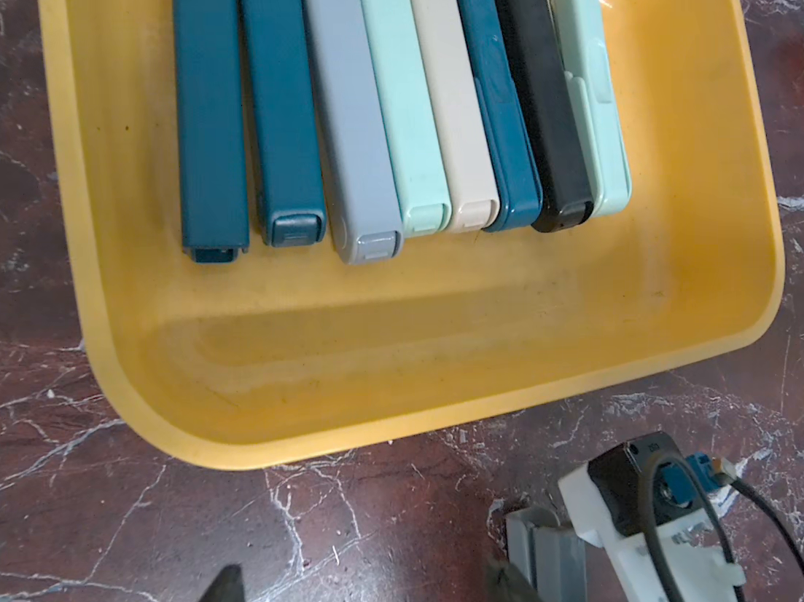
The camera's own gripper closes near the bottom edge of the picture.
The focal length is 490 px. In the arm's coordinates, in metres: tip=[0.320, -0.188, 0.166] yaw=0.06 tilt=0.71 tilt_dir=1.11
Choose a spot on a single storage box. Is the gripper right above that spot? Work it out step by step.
Single storage box: at (426, 362)
Going straight down, the gripper lands at: (243, 462)
Gap right in the image ≈ 0.094 m
Gap up in the image ≈ 0.044 m
Image right, in the arm's axes = (cos(yaw), sin(yaw)) = (cos(0.06), sin(0.06)) = (0.998, 0.060)
Image up, in the arm's axes = (-sin(yaw), cos(yaw)) = (-0.060, 0.998)
Move = gap right × image right + gap up × image up = 0.094 × (0.998, 0.060) + 0.044 × (-0.060, 0.998) = (0.091, 0.050) m
Goal = tip + move = (0.320, -0.188) + (0.091, 0.050) = (0.411, -0.138) m
Length of the move = √(0.091² + 0.050²) = 0.104 m
Lined up (within 0.02 m)? 0.104 ≥ 0.02, so no
